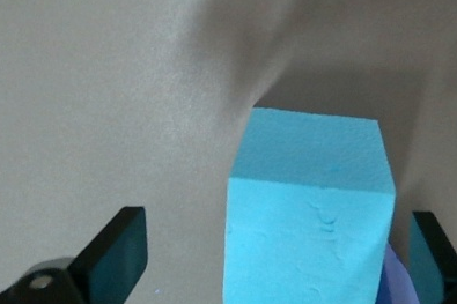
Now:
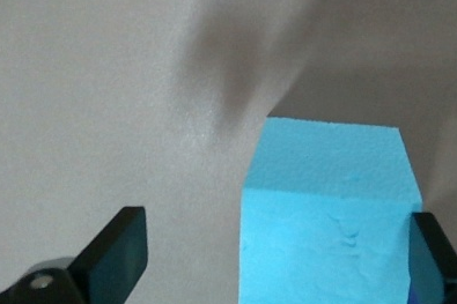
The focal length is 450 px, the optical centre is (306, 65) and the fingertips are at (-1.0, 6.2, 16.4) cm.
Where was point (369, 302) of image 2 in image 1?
[344, 282]
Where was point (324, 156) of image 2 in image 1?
[306, 147]
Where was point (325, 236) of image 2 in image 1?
[305, 222]
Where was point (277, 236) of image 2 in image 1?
[260, 222]
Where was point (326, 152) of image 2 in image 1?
[309, 143]
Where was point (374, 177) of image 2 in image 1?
[352, 168]
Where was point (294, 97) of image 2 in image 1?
[279, 89]
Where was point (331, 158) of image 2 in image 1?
[313, 149]
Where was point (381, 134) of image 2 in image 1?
[361, 126]
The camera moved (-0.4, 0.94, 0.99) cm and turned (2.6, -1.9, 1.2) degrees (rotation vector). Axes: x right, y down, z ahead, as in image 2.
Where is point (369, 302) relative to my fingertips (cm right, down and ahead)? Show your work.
Same point in image 1: (344, 282)
Lens distortion: small
Without the rotation = (344, 282) rotated by (-2.6, 1.9, -1.2) degrees = (365, 308)
Disparity in y = 308 - 302 = 6 px, too small to triangulate
Depth: about 15.1 cm
Right of the camera = (x - centre x) * depth / focal length = (369 - 306) * 15.1 / 450 = 2.1 cm
Down from the camera = (y - centre y) * depth / focal length = (302 - 65) * 15.1 / 450 = 8.0 cm
Offset = (right, down, depth) - fingertips = (2.1, 8.0, 15.1) - (-1.0, 6.2, 16.4) = (3.1, 1.8, -1.3) cm
Would closing now pinch that exact spot? maybe
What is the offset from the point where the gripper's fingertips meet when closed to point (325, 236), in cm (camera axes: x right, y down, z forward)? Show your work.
Same point in image 1: (305, 222)
Lens distortion: small
Without the rotation = (305, 222) rotated by (-2.6, 1.9, -1.2) degrees = (324, 245)
Disparity in y = 245 - 236 = 9 px, too small to triangulate
Depth: about 14.5 cm
Right of the camera = (x - centre x) * depth / focal length = (325 - 306) * 14.5 / 450 = 0.6 cm
Down from the camera = (y - centre y) * depth / focal length = (236 - 65) * 14.5 / 450 = 5.5 cm
Offset = (right, down, depth) - fingertips = (0.6, 5.5, 14.5) - (-1.0, 6.2, 16.4) = (1.6, -0.7, -1.9) cm
Would closing now pinch that exact spot? yes
